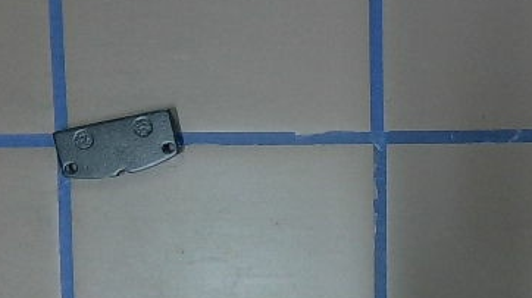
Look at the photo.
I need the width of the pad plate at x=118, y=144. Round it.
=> 4 centimeters.
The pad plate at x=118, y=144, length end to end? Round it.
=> 9 centimeters.
